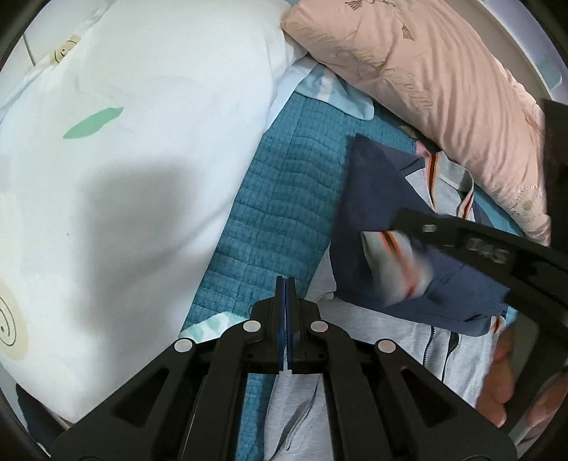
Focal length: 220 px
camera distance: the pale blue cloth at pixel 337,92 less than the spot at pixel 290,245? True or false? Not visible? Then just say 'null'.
False.
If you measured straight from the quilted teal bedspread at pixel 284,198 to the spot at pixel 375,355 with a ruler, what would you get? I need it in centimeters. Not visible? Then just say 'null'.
About 20.1 cm.
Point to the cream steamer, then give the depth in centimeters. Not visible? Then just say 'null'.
null
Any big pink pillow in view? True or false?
True.
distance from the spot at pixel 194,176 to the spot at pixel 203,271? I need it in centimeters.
About 9.1 cm.
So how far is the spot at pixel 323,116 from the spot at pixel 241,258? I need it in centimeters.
About 22.9 cm.
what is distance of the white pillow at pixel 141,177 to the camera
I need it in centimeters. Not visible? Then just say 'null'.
About 14.2 cm.
